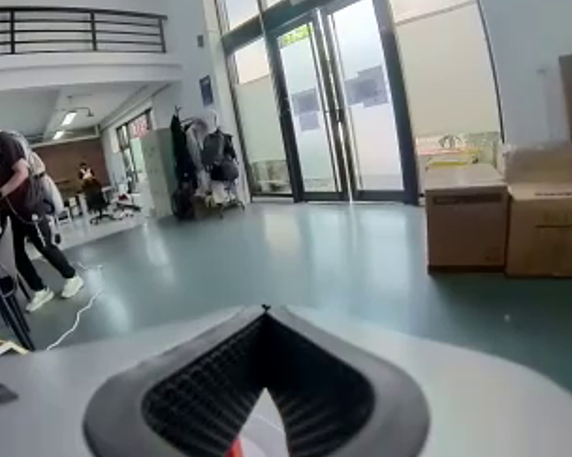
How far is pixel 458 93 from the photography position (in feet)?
7.33

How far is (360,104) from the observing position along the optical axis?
9.551 ft

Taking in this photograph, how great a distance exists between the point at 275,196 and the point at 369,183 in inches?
59.71

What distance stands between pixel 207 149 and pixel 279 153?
100.1 centimetres

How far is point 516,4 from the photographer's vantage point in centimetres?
141.5

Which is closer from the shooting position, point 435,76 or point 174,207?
point 435,76

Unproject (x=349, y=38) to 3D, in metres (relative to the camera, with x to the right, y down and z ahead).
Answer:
(0.744, -2.087, 2.680)

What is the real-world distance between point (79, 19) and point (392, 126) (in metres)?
4.74

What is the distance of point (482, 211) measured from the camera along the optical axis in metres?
1.40

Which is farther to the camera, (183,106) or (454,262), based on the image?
(183,106)

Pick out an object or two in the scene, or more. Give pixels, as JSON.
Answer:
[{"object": "person", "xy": [6, 179]}]

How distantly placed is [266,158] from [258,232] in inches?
58.62

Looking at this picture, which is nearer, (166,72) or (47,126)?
(166,72)

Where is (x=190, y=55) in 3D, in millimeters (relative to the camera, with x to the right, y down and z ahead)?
(-1537, -2737, 3838)

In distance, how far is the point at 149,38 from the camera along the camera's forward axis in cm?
384.9

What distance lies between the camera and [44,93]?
3.33 meters

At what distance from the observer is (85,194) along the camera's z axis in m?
5.49

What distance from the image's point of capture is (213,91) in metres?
3.82
